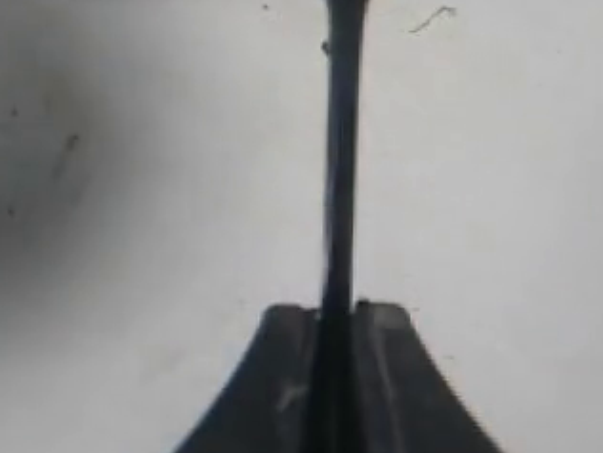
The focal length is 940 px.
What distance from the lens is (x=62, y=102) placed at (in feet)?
0.91

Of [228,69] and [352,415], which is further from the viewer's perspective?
[228,69]

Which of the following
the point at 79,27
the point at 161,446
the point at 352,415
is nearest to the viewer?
the point at 352,415

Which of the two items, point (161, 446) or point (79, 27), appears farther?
point (161, 446)

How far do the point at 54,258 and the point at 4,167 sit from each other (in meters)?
0.03

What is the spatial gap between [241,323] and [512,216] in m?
0.09

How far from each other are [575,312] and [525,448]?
48mm

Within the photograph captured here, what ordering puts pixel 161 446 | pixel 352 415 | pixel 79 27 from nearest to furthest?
pixel 352 415, pixel 79 27, pixel 161 446

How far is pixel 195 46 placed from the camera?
275 millimetres

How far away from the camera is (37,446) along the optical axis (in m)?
0.30

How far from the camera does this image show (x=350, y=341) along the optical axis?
0.11 meters

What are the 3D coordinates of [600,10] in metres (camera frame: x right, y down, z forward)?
(0.093, -0.067, 0.284)

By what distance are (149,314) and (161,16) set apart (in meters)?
0.09

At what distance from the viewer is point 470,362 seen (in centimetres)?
30.7

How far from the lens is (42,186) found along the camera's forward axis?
28.1cm

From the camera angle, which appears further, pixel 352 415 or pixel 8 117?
pixel 8 117

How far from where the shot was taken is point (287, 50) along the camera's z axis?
278mm

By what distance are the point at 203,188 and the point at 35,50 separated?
0.06 m

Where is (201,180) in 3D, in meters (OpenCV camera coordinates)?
(-0.030, -0.014, 0.285)

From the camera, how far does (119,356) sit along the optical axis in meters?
0.30

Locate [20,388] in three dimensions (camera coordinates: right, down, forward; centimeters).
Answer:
(-8.4, 4.8, 29.5)

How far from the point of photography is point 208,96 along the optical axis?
10.98 inches

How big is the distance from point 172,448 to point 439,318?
9.2cm
